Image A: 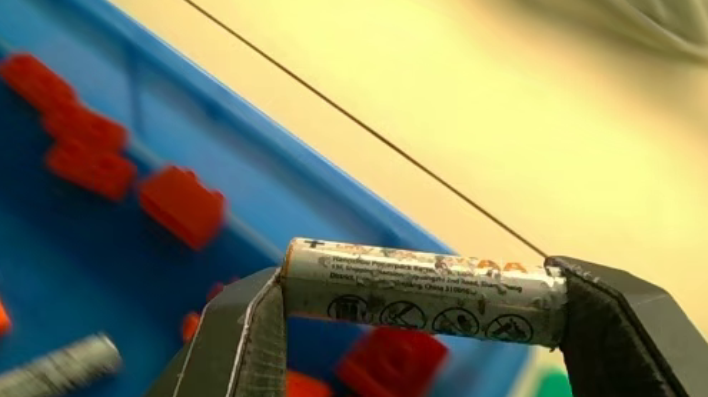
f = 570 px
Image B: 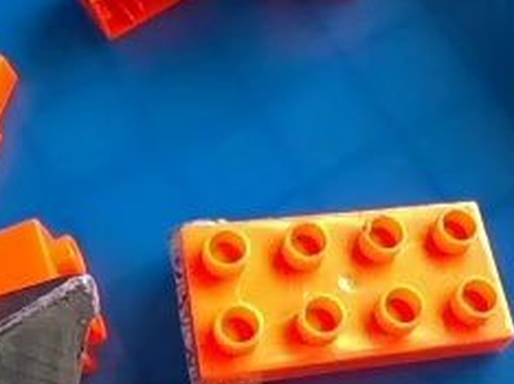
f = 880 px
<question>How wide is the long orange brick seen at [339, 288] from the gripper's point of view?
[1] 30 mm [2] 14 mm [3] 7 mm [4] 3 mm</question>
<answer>1</answer>
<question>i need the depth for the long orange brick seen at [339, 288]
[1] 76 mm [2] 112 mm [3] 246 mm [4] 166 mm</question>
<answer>4</answer>
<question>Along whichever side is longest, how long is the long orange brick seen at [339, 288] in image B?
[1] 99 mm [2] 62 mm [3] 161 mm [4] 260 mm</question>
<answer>2</answer>
